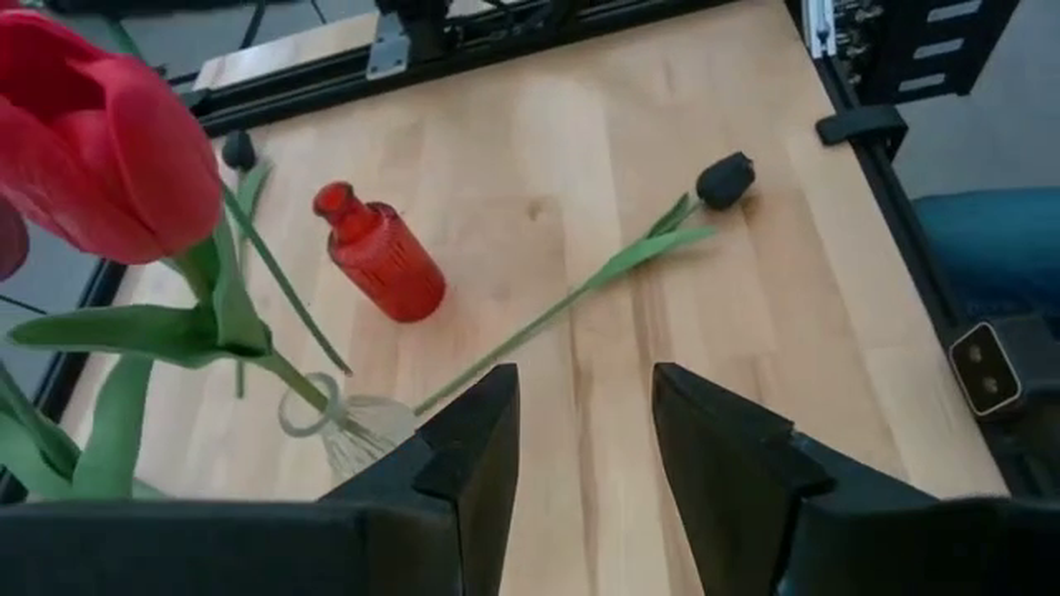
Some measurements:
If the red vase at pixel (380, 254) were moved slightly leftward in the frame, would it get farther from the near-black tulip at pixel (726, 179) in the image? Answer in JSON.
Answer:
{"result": "yes"}
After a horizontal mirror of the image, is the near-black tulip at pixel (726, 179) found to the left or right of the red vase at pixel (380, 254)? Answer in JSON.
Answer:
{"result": "left"}
